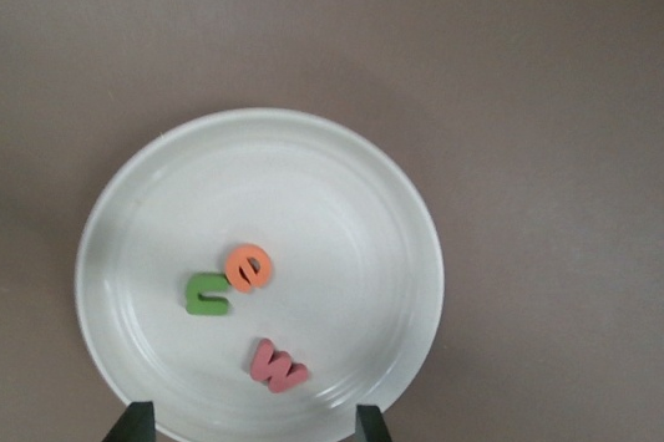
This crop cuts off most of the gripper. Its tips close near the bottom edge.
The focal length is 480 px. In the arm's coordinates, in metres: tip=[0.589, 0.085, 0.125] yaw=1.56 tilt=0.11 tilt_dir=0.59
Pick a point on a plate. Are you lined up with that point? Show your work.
Plate: at (284, 181)
Spot straight below the gripper: (256, 310)
Gap right in the picture ~ 0.017 m
Gap up in the picture ~ 0.075 m
Picture right, in the arm's axes = (cos(yaw), sin(yaw)) = (cos(1.56), sin(1.56)) = (0.011, 1.000)
Picture up, in the arm's axes = (-sin(yaw), cos(yaw)) = (-1.000, 0.011)
Move = gap right * picture right + gap up * picture up = 0.017 * (0.011, 1.000) + 0.075 * (-1.000, 0.011) = (-0.075, 0.018) m
Target = tip + move = (0.589, 0.085) + (-0.075, 0.018) = (0.514, 0.103) m
Distance to move = sqrt((-0.075)**2 + 0.018**2) = 0.077 m
Lined up (within 0.02 m)? 0.077 >= 0.02, so no
